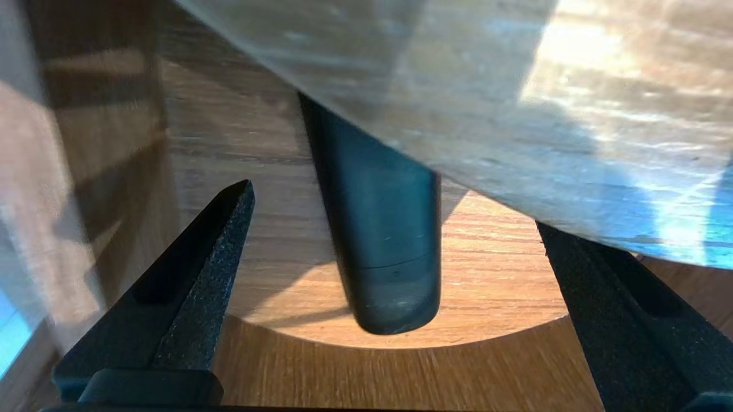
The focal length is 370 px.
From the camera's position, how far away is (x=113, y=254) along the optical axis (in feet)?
0.310

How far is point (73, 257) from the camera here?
8.1 centimetres

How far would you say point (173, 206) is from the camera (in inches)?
5.75

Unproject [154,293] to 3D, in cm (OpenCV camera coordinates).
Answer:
(-4.7, 1.9, 8.2)

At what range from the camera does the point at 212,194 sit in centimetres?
15.1

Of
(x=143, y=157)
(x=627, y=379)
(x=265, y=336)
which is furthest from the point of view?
(x=265, y=336)

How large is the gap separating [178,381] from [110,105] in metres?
0.067

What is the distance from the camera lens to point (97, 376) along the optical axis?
64 mm

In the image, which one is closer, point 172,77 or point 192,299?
point 192,299

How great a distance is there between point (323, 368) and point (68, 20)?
0.182 metres

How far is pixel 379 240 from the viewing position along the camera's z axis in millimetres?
147

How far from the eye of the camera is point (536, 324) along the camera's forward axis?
236 millimetres

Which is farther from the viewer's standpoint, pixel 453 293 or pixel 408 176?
pixel 453 293

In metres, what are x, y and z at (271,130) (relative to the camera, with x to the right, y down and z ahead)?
(-0.036, -0.030, 0.141)

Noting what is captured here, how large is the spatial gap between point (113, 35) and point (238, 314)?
0.141 metres

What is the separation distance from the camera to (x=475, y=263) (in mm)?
197

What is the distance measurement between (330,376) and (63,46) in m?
0.181

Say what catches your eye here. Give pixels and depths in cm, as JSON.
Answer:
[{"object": "dark cylinder", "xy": [383, 258], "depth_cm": 15.4}]
